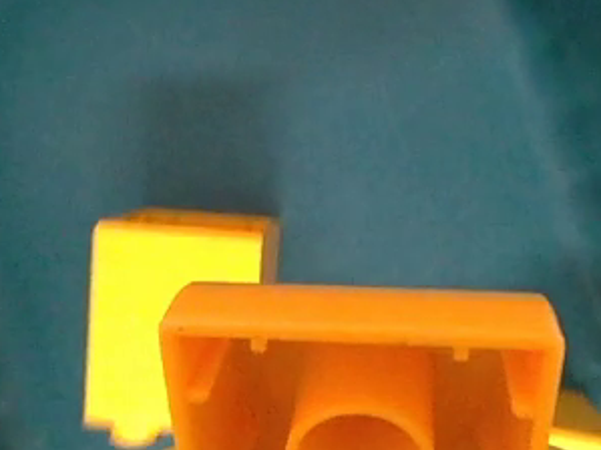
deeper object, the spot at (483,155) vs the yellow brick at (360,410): The spot at (483,155)
